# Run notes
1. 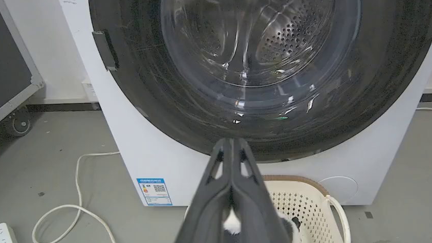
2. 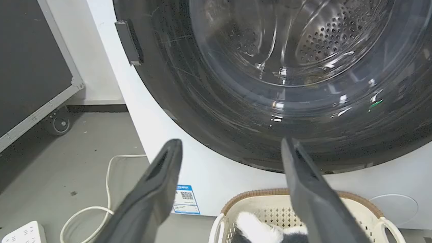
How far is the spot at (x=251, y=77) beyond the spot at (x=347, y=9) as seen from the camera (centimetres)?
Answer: 8.7 cm, approximately.
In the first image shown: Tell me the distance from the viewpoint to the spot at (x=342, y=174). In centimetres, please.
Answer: The spot at (x=342, y=174) sits about 54.7 cm away.
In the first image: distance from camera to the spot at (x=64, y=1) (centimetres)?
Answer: Around 40.1 cm.
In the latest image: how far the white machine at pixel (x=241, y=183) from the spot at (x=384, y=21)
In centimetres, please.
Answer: Just about 37.8 cm.
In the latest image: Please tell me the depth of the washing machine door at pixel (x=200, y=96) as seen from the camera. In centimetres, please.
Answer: Depth: 39.6 cm.
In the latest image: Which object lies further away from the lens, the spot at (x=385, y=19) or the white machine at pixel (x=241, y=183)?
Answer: Probably the white machine at pixel (x=241, y=183).
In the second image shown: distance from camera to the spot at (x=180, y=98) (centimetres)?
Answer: Maybe 39.7 cm.
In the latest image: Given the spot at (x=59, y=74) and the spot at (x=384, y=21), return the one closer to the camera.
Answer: The nearer one is the spot at (x=384, y=21).
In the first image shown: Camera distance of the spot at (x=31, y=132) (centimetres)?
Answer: It's roughly 115.2 cm from the lens.
